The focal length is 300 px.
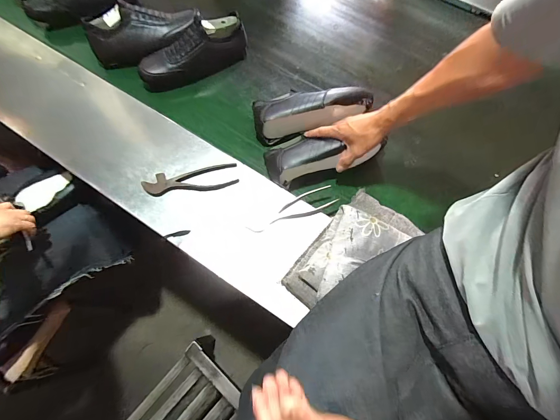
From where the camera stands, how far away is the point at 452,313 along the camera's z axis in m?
0.348

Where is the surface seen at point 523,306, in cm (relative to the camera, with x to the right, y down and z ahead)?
(23.6, 9.3, 28.8)

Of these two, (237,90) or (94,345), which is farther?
(94,345)

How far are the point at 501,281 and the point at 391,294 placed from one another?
131 mm

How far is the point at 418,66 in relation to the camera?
30.47 inches

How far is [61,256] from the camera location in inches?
29.82

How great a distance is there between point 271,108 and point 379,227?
351mm

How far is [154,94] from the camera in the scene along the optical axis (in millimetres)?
755

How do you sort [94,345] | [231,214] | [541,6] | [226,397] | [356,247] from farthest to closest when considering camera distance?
[94,345] > [226,397] > [231,214] > [356,247] > [541,6]

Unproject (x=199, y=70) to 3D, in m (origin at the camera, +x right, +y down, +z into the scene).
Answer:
(-0.204, -0.353, 0.748)

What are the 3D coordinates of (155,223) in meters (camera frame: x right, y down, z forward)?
(-0.254, 0.027, 0.604)

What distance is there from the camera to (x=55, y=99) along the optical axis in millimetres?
722

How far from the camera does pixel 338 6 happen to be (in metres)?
0.880

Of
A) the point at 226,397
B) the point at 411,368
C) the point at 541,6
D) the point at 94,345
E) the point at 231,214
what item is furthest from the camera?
the point at 94,345

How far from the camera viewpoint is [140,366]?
120.0 cm

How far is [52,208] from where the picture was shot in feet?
2.450

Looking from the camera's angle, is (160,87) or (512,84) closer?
(512,84)

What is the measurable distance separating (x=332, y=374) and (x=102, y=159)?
0.625m

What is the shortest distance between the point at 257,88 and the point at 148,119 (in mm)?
279

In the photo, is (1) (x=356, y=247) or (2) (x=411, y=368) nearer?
(2) (x=411, y=368)

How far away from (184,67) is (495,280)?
0.748m

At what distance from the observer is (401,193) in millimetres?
651

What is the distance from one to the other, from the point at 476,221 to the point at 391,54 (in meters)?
0.642
